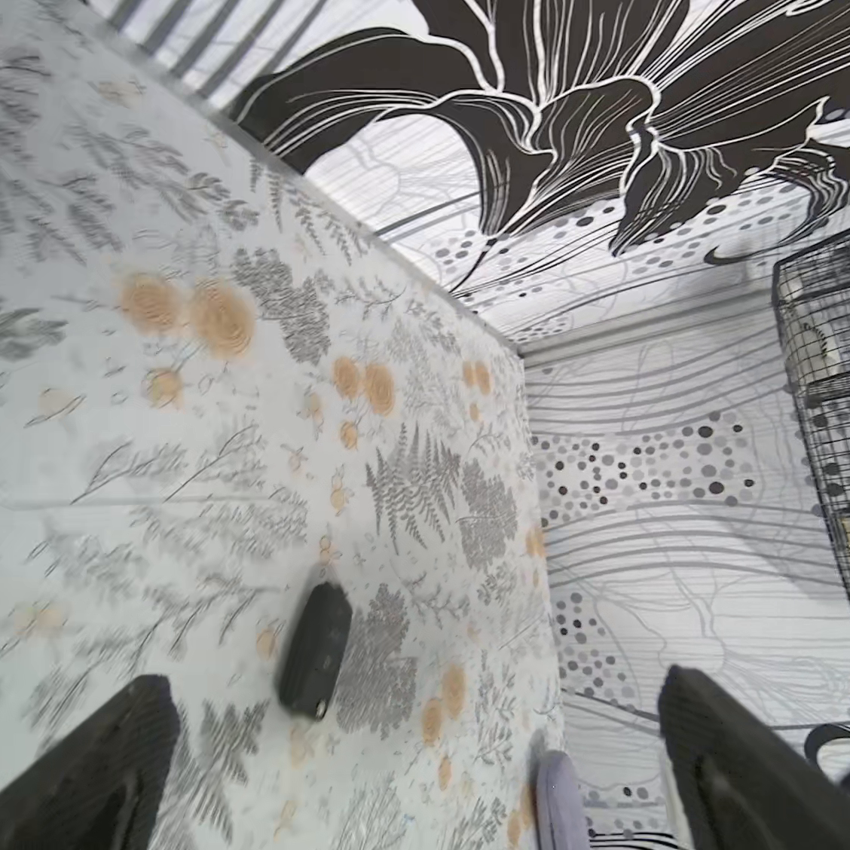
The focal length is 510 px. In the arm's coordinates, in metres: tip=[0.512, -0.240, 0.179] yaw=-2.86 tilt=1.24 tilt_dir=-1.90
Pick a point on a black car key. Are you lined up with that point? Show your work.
Black car key: pixel (322, 633)
Where the gripper would land if lowered vertically: (409, 693)
Gap right in the image ≈ 0.159 m (measured parallel to the ground, though from here the point appears left of the landing spot)
Gap up in the image ≈ 0.014 m
Image right, in the arm's axes = (cos(yaw), sin(yaw)) = (cos(-2.86), sin(-2.86)) = (-0.961, -0.278)
Image up, in the arm's axes = (-sin(yaw), cos(yaw)) = (0.278, -0.961)
Move = gap right × image right + gap up × image up = 0.159 × (-0.961, -0.278) + 0.014 × (0.278, -0.961) = (-0.149, -0.058) m
Target = tip + move = (0.512, -0.240) + (-0.149, -0.058) = (0.363, -0.298) m
Length of the move = √((-0.149)² + (-0.058)²) = 0.160 m
Lined up (within 0.02 m)? 0.160 ≥ 0.02, so no
